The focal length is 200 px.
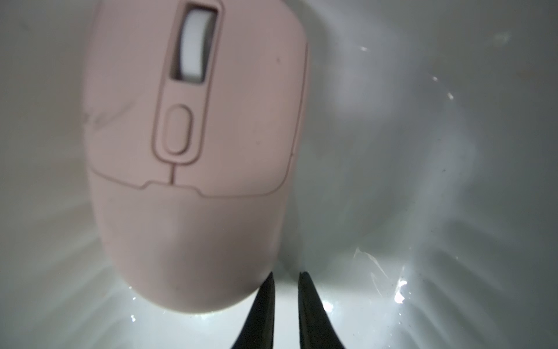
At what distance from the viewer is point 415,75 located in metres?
0.08

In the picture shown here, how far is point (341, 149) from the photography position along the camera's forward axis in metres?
0.09

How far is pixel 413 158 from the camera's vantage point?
0.281 feet

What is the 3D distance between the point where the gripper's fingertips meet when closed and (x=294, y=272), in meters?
0.01

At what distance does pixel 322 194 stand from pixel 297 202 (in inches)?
0.48

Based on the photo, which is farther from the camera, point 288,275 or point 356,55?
point 288,275

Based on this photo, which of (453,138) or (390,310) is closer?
(453,138)

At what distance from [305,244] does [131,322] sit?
10.2 centimetres

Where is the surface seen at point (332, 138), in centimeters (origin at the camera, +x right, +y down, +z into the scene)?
(2.1, -1.4, 8.3)

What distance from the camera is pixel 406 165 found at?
8.7 centimetres

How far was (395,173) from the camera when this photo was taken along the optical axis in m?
0.09

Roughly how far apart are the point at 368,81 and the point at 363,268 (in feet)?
0.29

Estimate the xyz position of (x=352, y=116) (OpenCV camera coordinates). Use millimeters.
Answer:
(29, -22, 80)

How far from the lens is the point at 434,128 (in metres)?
0.08

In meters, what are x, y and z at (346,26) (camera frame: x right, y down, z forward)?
(0.023, -0.049, 0.070)

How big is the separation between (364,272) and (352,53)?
0.327 ft

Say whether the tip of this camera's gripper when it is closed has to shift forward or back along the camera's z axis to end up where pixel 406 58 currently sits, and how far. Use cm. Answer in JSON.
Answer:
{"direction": "back", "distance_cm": 2.1}

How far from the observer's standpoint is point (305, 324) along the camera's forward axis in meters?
0.07

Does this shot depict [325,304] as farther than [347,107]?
Yes

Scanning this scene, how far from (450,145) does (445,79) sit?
26 millimetres

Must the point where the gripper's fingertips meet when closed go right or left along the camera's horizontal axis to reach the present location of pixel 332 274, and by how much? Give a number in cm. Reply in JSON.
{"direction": "right", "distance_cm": 2.7}

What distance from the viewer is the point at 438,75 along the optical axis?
0.08 m

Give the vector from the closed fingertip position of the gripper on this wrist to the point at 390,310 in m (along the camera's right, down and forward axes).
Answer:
(0.062, 0.024, 0.018)

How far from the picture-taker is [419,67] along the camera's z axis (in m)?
0.07

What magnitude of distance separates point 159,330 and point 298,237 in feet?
0.31
